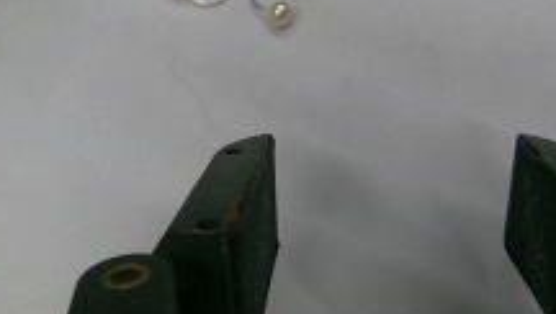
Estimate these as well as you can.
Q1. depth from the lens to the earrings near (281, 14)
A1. 12.9 centimeters.

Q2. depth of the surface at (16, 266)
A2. 12.3 centimeters.

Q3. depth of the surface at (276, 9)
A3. 12.9 centimeters.

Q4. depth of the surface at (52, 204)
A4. 12.6 centimeters.

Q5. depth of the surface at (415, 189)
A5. 11.8 centimeters.

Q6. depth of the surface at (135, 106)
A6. 13.0 centimeters.

